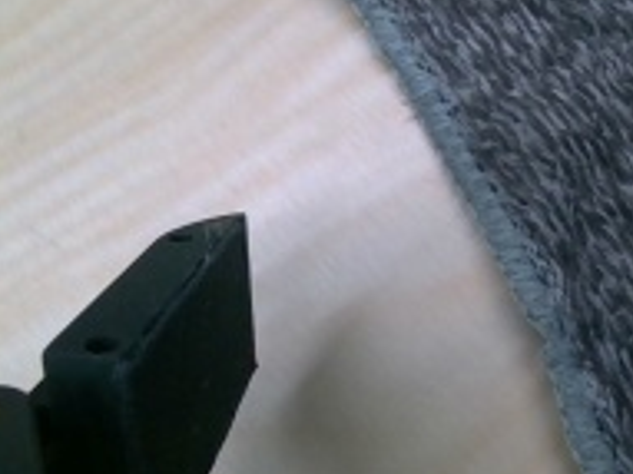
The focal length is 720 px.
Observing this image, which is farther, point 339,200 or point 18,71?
point 18,71

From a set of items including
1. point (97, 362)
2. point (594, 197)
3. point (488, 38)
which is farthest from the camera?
point (488, 38)

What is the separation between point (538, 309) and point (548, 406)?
1.4 centimetres

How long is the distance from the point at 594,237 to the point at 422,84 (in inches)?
1.59

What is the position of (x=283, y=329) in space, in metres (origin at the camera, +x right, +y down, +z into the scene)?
(-0.005, 0.015, 0.120)

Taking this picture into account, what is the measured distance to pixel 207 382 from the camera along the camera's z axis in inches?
3.33

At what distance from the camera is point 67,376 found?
0.228 ft

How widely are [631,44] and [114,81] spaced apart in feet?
0.313

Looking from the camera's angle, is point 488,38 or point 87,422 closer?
point 87,422

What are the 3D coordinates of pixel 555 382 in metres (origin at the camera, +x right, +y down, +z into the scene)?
(0.036, 0.022, 0.104)

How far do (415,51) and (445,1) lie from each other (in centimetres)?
1.1

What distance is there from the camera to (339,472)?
11.1 cm

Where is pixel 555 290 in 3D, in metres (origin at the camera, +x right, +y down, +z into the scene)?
(0.037, 0.008, 0.107)

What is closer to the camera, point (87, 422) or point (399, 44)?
point (87, 422)

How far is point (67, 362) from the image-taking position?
6.9 centimetres

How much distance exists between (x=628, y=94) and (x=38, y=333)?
10.5 cm

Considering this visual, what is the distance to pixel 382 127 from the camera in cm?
12.5

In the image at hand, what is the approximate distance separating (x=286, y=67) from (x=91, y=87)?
39mm

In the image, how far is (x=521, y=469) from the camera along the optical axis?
0.337 feet

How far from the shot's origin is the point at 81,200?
0.139m

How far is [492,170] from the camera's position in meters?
0.115

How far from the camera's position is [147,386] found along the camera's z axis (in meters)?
0.072

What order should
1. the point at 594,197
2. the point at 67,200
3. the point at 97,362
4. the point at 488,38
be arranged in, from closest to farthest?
1. the point at 97,362
2. the point at 594,197
3. the point at 488,38
4. the point at 67,200
